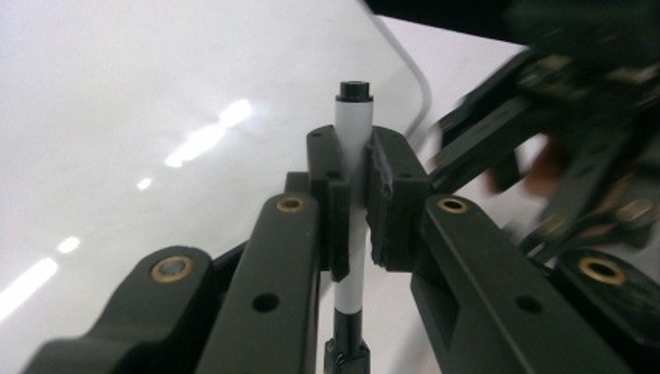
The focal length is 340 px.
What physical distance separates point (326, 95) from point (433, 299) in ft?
0.65

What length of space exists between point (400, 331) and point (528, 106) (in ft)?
0.48

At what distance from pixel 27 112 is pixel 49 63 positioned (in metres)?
0.03

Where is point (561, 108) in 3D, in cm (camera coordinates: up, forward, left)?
(3.4, 14.5, -10.0)

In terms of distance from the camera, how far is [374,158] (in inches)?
3.86

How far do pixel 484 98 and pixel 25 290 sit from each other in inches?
8.91

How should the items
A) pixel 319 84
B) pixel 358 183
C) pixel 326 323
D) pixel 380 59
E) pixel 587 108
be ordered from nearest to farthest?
pixel 358 183 < pixel 587 108 < pixel 326 323 < pixel 319 84 < pixel 380 59

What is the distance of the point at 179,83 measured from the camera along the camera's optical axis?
0.641ft

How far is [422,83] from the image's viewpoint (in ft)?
1.03

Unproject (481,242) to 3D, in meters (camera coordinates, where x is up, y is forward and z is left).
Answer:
(-0.011, 0.066, -0.030)

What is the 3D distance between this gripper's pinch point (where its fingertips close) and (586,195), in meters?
0.09

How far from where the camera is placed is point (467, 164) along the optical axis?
15.6 cm

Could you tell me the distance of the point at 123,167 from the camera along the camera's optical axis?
0.557 ft

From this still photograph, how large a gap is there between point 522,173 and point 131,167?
0.21 metres

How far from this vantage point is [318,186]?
83 mm

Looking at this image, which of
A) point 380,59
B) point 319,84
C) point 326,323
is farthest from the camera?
point 380,59

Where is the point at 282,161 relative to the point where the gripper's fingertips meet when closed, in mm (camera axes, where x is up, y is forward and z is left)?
(12, 109, 35)

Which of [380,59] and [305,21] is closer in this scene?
[305,21]

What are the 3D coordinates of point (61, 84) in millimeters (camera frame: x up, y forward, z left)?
(50, 165, 132)

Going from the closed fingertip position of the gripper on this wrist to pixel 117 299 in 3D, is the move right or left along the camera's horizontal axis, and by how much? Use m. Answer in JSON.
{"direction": "left", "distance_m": 0.039}

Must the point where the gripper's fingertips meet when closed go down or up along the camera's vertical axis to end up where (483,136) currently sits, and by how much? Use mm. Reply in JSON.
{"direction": "up", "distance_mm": 18}

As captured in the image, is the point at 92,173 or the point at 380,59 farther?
the point at 380,59

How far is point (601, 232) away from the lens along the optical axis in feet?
0.40

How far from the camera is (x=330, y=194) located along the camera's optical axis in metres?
0.08

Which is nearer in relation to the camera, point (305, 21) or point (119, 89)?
point (119, 89)

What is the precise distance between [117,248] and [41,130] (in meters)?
0.07

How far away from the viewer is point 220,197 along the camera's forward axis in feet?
0.63
